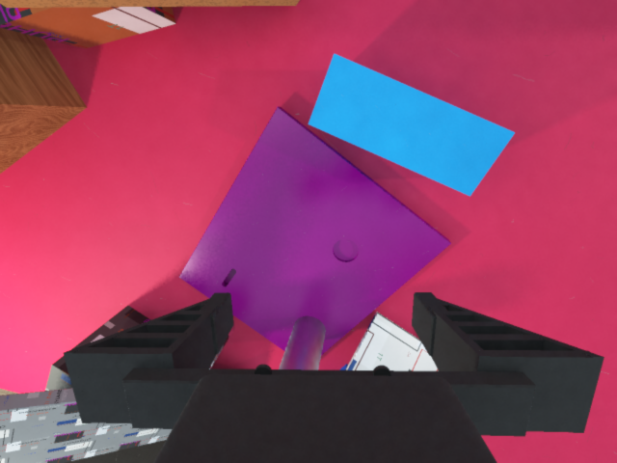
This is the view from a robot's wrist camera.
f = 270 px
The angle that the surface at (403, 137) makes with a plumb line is 90°.
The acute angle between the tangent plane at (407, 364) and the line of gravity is 51°.
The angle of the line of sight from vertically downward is 25°.
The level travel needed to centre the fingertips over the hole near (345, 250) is 18 mm.
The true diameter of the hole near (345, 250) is 22 mm.
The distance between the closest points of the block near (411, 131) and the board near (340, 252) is 10 mm.
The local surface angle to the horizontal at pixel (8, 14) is 0°.
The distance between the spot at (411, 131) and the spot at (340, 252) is 120 mm.
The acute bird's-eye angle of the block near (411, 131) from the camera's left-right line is 22°.
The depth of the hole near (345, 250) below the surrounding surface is 3 mm.
